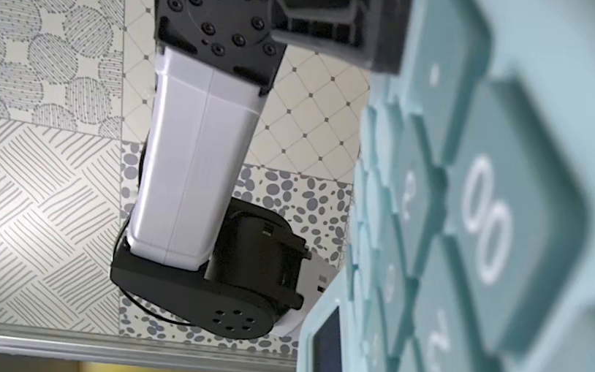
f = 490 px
Question: Estimate the camera's range to the spot at column 116, row 121. (in cm)
Answer: The spot at column 116, row 121 is at a depth of 81.9 centimeters.

Question: How far is the spot at column 246, row 247 away from the spot at column 38, row 284 (cm)?
Answer: The Euclidean distance from the spot at column 246, row 247 to the spot at column 38, row 284 measures 61.3 centimeters.

Question: please estimate depth for the spot at column 110, row 205
(in cm)
Answer: The spot at column 110, row 205 appears at a camera distance of 86.3 centimeters.

Question: What's the z-distance of the spot at column 65, row 165 from the camera (cm)?
Answer: Measured from the camera, the spot at column 65, row 165 is 84.9 centimeters away.

Question: is the spot at column 353, row 125 more distant from the lens than the spot at column 38, row 284
Write 1 for yes and 0 for no.
Answer: 0

